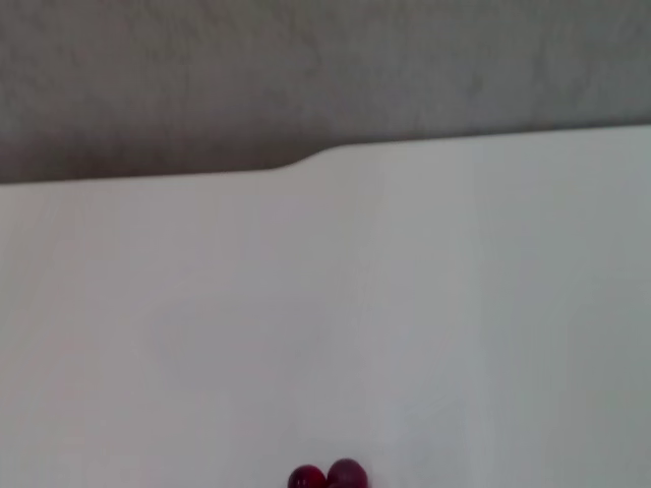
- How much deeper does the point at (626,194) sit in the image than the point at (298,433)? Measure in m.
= 0.103
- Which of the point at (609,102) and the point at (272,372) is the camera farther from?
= point at (609,102)
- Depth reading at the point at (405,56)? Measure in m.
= 0.453
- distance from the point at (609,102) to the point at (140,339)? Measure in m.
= 0.386
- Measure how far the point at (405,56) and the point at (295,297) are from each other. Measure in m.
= 0.194
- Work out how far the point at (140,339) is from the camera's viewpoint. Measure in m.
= 0.404
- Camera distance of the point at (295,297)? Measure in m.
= 0.415
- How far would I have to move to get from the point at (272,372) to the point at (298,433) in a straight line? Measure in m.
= 0.042
